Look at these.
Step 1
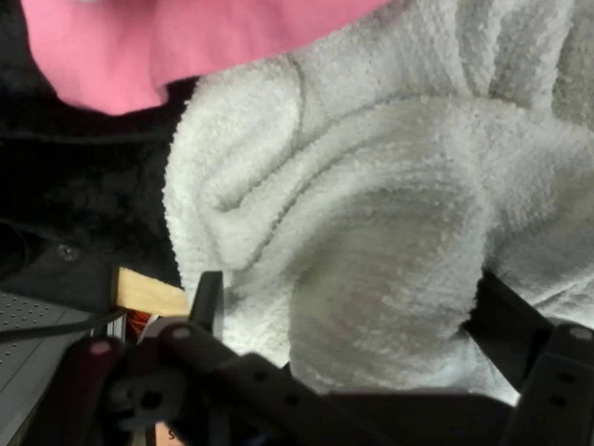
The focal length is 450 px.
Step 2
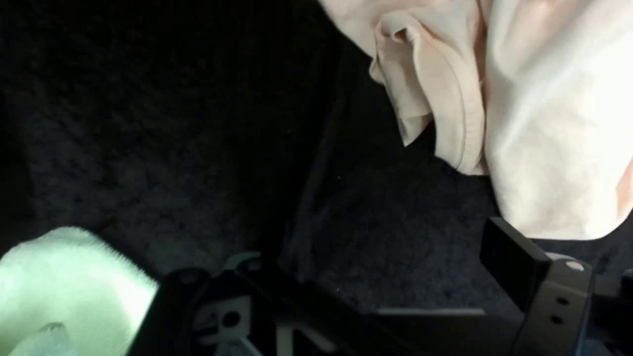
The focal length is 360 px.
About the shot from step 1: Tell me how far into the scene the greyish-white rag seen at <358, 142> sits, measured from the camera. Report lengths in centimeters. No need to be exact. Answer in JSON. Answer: {"answer_cm": 14}
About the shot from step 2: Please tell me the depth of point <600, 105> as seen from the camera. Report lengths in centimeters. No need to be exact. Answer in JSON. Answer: {"answer_cm": 19}
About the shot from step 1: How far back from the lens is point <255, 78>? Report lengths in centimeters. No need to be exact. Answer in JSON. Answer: {"answer_cm": 14}
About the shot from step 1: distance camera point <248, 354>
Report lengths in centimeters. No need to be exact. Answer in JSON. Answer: {"answer_cm": 10}
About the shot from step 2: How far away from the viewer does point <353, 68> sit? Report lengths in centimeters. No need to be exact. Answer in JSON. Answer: {"answer_cm": 24}
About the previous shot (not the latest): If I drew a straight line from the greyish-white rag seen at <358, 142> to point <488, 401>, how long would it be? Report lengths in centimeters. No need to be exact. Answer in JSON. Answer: {"answer_cm": 8}
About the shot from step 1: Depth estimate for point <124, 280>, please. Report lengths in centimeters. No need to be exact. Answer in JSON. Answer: {"answer_cm": 20}
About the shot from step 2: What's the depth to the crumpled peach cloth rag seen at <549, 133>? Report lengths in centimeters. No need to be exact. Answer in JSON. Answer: {"answer_cm": 20}
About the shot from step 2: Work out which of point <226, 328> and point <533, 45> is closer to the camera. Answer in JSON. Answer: {"answer": "point <226, 328>"}
